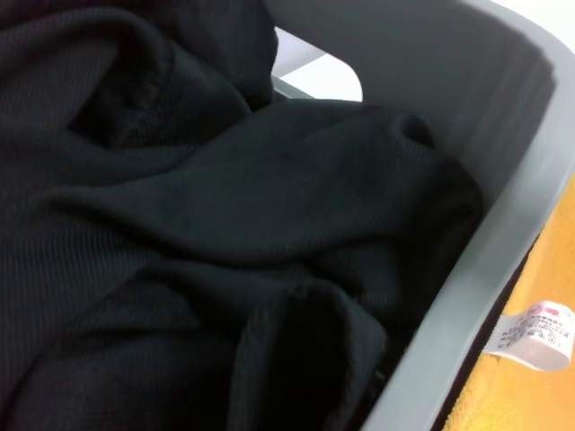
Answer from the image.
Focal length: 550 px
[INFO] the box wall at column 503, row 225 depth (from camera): 11.2 centimetres
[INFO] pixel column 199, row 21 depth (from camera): 18.1 centimetres
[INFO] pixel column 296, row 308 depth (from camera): 10.5 centimetres
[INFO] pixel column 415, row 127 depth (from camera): 16.8 centimetres
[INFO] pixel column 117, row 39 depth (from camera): 16.4 centimetres
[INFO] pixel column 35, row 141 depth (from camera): 14.3 centimetres
